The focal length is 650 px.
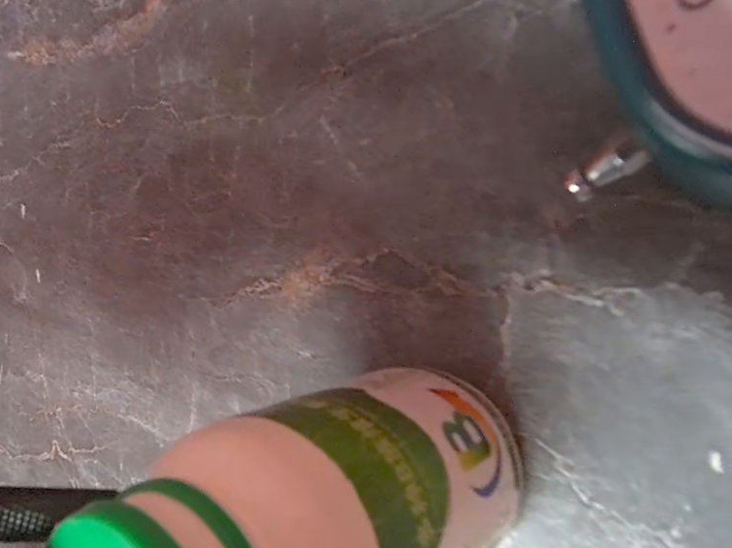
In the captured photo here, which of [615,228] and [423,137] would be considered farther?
[423,137]

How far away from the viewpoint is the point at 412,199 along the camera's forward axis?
18.2 cm

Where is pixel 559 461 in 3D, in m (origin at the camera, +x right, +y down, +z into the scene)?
(0.043, 0.042, 0.166)

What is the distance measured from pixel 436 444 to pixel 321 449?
33mm

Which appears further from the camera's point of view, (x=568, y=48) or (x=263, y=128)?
(x=263, y=128)

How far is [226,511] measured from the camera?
93mm

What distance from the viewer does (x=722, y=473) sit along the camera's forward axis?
5.94 inches

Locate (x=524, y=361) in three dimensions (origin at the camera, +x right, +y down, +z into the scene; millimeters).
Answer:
(36, 20, 169)

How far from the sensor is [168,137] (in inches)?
8.92

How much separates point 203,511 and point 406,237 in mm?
106

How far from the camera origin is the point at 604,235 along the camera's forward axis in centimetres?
16.1

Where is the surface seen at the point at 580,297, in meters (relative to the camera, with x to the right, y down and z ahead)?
(0.046, 0.006, 0.163)

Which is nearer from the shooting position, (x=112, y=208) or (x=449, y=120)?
(x=449, y=120)

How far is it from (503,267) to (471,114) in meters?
0.037

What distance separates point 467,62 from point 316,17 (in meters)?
0.049

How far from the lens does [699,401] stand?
0.153 m

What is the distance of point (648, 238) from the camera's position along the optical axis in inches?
6.16

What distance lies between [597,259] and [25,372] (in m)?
0.242

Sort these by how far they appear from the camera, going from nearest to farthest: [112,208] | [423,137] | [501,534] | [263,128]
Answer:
[501,534] < [423,137] < [263,128] < [112,208]

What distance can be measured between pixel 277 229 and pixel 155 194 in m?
0.057

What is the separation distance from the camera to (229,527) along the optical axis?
0.091 metres

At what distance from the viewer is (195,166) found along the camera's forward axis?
0.722ft

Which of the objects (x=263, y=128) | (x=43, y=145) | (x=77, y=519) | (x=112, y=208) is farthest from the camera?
(x=43, y=145)
